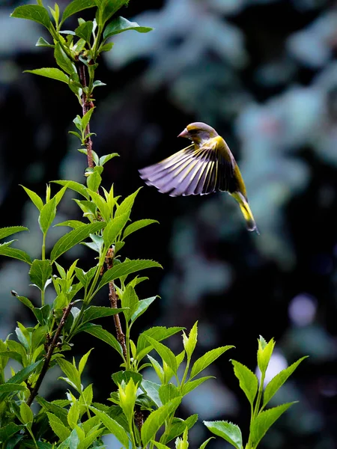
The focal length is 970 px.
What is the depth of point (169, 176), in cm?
149.0
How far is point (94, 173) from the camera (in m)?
1.108
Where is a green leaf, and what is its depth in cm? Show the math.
Location: (126, 269)
Opposite edges: (101, 278), (156, 262)
Span in pixels = √((156 - 101)² + (278 - 262)²) = 57 px
True span ≈ 6.3 cm
Depth = focal length × true span / span in pixels = 970 × 6.3 / 57 = 107.2 cm
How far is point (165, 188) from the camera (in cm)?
142.3
